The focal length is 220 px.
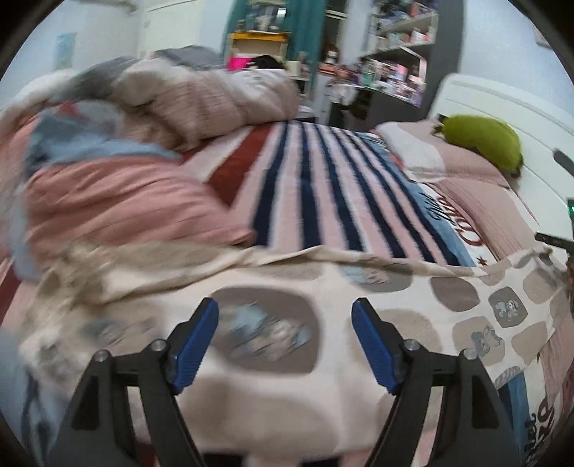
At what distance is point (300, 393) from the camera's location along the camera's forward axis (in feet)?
0.473

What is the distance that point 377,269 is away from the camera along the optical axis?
0.258 m

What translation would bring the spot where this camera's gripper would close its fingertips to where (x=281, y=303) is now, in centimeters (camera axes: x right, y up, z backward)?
(-0.3, -2.3, -7.1)

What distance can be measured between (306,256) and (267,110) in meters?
0.700

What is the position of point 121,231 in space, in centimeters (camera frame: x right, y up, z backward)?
(-15.6, 1.0, -16.8)

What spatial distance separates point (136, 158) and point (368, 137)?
1044 millimetres

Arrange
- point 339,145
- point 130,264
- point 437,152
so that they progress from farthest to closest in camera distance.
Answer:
point 339,145, point 437,152, point 130,264

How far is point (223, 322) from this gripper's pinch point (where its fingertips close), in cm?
7.5

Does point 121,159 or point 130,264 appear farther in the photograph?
point 121,159

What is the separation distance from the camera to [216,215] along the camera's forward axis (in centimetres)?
22.4

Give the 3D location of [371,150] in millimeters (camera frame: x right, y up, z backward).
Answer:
(339, 362, -767)

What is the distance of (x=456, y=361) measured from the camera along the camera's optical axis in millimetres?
58

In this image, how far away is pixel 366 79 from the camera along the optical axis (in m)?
1.129

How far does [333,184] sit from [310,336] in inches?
14.10

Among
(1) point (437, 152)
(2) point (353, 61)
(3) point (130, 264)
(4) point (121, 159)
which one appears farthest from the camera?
(2) point (353, 61)

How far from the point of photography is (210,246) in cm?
21.5

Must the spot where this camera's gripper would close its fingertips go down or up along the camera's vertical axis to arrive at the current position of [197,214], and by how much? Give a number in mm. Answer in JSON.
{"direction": "up", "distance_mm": 63}

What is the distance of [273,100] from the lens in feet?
2.401

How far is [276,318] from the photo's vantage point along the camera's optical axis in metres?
0.191

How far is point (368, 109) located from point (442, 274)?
1.211 meters

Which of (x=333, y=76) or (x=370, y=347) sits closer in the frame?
(x=370, y=347)

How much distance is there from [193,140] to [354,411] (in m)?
0.600

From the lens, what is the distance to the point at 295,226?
1.052ft

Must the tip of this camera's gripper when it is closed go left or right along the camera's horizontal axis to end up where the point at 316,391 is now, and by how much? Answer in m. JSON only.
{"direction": "right", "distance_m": 0.025}

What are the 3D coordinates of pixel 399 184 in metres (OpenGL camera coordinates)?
(0.314, 0.159, -0.536)

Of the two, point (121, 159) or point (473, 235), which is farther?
point (473, 235)

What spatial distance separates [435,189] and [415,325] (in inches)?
21.41
